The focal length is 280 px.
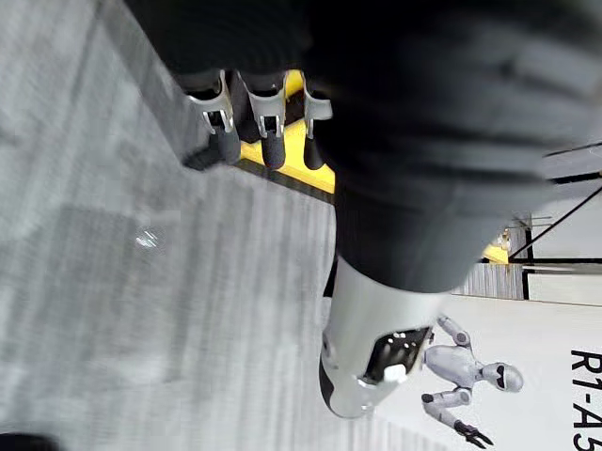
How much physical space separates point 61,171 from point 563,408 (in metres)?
1.18

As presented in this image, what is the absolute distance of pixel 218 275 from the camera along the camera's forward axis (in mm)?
655

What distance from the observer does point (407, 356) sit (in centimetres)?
8.8

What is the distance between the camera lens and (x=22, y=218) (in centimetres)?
43.6

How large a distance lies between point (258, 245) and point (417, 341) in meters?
0.68

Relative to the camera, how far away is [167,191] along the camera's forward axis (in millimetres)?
592

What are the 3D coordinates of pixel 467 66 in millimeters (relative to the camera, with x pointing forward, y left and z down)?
(43, -24, -25)

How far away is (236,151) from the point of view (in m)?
0.17

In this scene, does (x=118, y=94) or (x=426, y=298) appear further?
(x=118, y=94)

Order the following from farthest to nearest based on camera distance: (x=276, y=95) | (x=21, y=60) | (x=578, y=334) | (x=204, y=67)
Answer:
(x=578, y=334), (x=21, y=60), (x=276, y=95), (x=204, y=67)

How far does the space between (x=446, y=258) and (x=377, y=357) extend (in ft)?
0.14

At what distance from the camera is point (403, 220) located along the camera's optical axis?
0.06 m

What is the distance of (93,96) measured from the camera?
20.33 inches

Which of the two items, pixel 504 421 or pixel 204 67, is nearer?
pixel 204 67

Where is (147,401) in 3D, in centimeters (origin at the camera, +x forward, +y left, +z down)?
(53.3, 30.9, 32.1)

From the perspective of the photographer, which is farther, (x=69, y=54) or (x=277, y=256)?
(x=277, y=256)

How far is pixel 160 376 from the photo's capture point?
55.4 centimetres

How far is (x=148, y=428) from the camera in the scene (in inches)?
20.89

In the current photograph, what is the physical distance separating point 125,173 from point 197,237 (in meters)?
0.18

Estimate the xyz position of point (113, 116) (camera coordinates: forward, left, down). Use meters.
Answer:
(0.535, 0.373, -0.221)

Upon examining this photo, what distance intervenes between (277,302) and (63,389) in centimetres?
44.8

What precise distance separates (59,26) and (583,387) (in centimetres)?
131.4

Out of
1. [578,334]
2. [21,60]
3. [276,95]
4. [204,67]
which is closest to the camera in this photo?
[204,67]
